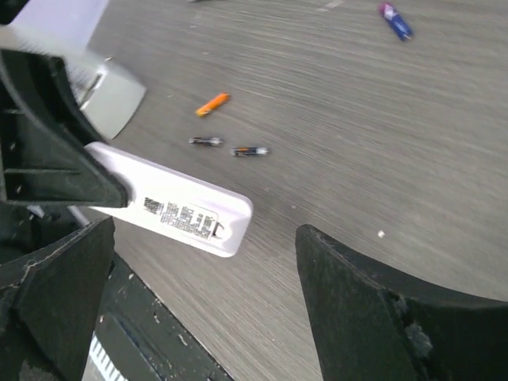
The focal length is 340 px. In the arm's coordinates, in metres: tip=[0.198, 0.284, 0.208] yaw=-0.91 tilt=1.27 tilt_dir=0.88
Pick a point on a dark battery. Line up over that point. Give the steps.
Dark battery: pixel (239, 151)
Where the gripper would land: (335, 267)
Gap right in the image ≈ -0.083 m
Gap up in the image ≈ 0.126 m
Image right, in the arm's axes = (cos(yaw), sin(yaw)) = (cos(-0.91), sin(-0.91)) = (0.614, -0.790)
Image up, in the arm's axes = (-sin(yaw), cos(yaw)) = (0.790, 0.614)
Move = gap right · image right + gap up · image up = -0.083 · (0.614, -0.790) + 0.126 · (0.790, 0.614) = (0.049, 0.143) m
Target = tip + move = (0.198, 0.284) + (0.049, 0.143) = (0.247, 0.427) m
Distance to move = √(0.049² + 0.143²) = 0.151 m
Lined up already (within 0.02 m)? 0.151 ≥ 0.02, so no
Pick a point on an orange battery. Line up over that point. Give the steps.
Orange battery: pixel (206, 109)
Where the gripper would land: (335, 267)
Gap right in the image ≈ -0.125 m
Gap up in the image ≈ 0.191 m
Image right, in the arm's axes = (cos(yaw), sin(yaw)) = (cos(-0.91), sin(-0.91)) = (0.614, -0.790)
Image up, in the arm's axes = (-sin(yaw), cos(yaw)) = (0.790, 0.614)
Move = gap right · image right + gap up · image up = -0.125 · (0.614, -0.790) + 0.191 · (0.790, 0.614) = (0.074, 0.216) m
Target = tip + move = (0.198, 0.284) + (0.074, 0.216) = (0.272, 0.500) m
Distance to move = √(0.074² + 0.216²) = 0.228 m
Lined up already (within 0.02 m)? 0.228 ≥ 0.02, so no
